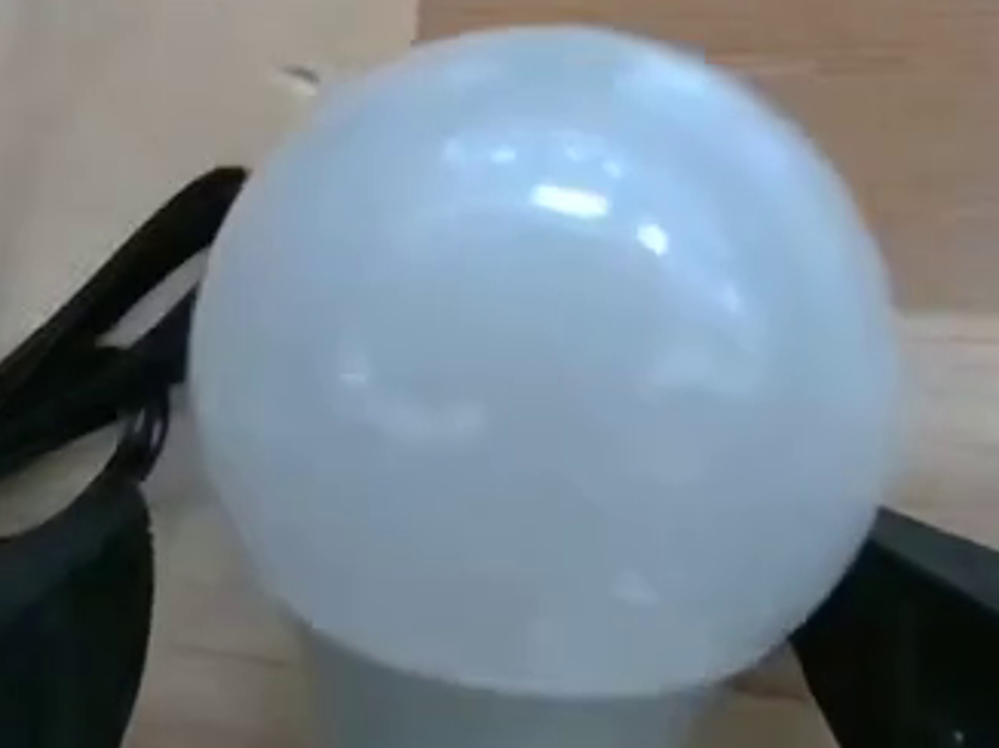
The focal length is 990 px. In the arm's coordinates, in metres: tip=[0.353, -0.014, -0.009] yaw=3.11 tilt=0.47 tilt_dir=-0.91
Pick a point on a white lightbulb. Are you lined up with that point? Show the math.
White lightbulb: pixel (546, 409)
Where the gripper would land: (477, 519)
Error right in the image: about 0.014 m
Error up in the image: about 0.014 m
Image right, in the arm's axes = (cos(yaw), sin(yaw)) = (cos(3.11), sin(3.11)) = (-1.000, 0.032)
Image up, in the arm's axes = (-sin(yaw), cos(yaw)) = (-0.032, -1.000)
Move = error right * image right + error up * image up = 0.014 * (-1.000, 0.032) + 0.014 * (-0.032, -1.000) = (-0.014, -0.014) m
Target = tip + move = (0.353, -0.014) + (-0.014, -0.014) = (0.339, -0.028) m
Distance to move = sqrt((-0.014)^2 + (-0.014)^2) = 0.01980 m
Lined up (within 0.02 m)? 0.01980 < 0.02, so yes
